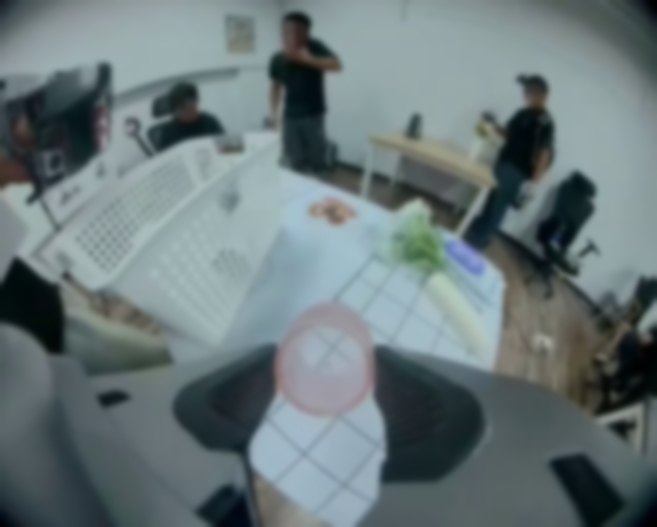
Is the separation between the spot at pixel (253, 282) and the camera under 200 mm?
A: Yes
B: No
B: No
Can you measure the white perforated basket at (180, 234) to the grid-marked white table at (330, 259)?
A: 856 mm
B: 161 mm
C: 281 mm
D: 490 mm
C: 281 mm
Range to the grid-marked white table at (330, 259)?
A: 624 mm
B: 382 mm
B: 382 mm
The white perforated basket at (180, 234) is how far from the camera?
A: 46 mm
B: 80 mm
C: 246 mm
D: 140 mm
D: 140 mm
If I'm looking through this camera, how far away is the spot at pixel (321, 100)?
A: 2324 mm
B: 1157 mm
B: 1157 mm
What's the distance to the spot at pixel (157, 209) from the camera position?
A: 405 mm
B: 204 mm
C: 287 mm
C: 287 mm
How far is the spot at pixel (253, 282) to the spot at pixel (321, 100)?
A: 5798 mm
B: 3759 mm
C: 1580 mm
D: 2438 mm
C: 1580 mm
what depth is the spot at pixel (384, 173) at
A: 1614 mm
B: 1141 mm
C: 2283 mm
C: 2283 mm
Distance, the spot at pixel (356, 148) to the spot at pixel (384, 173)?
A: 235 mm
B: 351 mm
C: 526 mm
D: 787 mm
C: 526 mm
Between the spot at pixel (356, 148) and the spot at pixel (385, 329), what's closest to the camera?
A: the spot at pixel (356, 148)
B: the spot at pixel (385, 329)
B: the spot at pixel (385, 329)
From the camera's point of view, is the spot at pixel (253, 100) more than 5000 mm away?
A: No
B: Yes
A: No
